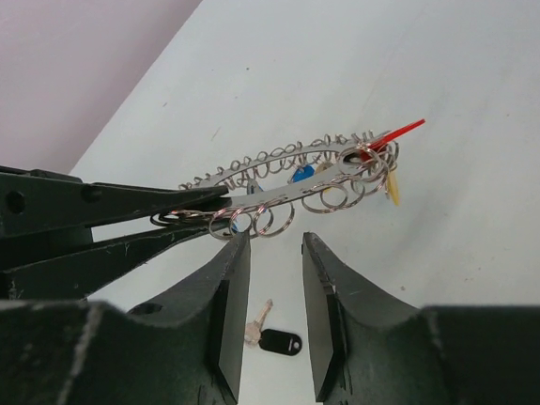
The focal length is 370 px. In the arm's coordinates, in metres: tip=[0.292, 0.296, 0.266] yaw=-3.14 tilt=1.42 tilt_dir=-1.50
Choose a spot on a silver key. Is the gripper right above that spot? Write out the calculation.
Silver key: pixel (254, 328)
Where the gripper would land: (381, 336)
Error right in the picture ~ -0.133 m
Error up in the picture ~ 0.016 m
Picture right, in the arm's axes = (cos(yaw), sin(yaw)) = (cos(-3.14), sin(-3.14)) = (-1.000, -0.002)
Picture up, in the arm's axes = (-sin(yaw), cos(yaw)) = (0.002, -1.000)
Move = error right * picture right + error up * picture up = -0.133 * (-1.000, -0.002) + 0.016 * (0.002, -1.000) = (0.133, -0.016) m
New position = tip + move = (0.292, 0.296) + (0.133, -0.016) = (0.425, 0.280) m
Length of the move = sqrt(0.133**2 + (-0.016)**2) = 0.134 m
Lined up (within 0.02 m)? 0.134 >= 0.02, so no
